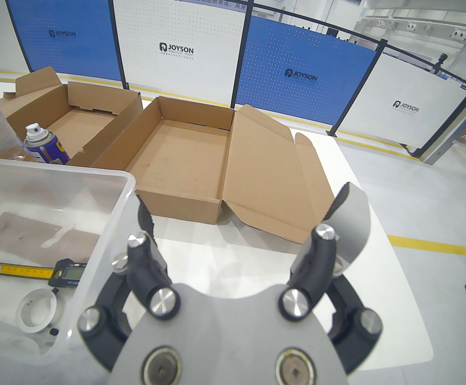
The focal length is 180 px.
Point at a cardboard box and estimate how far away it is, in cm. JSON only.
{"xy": [191, 156], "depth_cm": 41.6}
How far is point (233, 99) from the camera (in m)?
2.304
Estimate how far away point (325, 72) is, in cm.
194.7
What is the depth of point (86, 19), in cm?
176.4
